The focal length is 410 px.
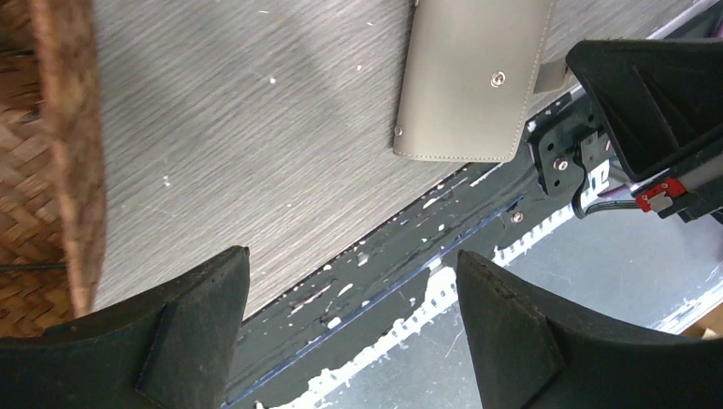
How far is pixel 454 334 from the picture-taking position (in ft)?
1.302

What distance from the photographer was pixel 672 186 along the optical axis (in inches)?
6.52

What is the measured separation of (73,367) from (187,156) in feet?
0.568

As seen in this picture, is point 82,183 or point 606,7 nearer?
point 82,183

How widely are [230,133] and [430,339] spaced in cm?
27.2

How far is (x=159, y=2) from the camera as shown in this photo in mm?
176

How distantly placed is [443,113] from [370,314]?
0.578ft

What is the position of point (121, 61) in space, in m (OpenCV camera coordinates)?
(-0.109, -0.065, 0.181)

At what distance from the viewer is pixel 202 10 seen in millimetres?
184

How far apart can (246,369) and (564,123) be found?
30.6 cm

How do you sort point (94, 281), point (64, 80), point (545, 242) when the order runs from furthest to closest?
point (545, 242)
point (94, 281)
point (64, 80)

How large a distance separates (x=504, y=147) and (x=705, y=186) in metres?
0.116

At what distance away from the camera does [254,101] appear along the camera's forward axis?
214 mm

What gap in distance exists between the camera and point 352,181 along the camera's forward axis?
0.865ft

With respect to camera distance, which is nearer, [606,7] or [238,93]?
[238,93]

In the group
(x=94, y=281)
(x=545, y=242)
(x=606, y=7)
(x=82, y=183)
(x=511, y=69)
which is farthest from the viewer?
(x=545, y=242)

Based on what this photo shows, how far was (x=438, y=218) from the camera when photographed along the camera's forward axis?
1.024 ft

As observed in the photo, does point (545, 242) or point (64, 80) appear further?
point (545, 242)

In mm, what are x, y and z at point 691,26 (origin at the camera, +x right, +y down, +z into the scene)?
(258, -139, 315)

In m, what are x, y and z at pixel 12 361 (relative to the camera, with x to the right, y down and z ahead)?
(-0.041, 0.018, 0.047)

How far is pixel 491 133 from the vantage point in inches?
9.94

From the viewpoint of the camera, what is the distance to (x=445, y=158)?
10.16 inches

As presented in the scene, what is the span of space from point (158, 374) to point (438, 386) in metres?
0.408
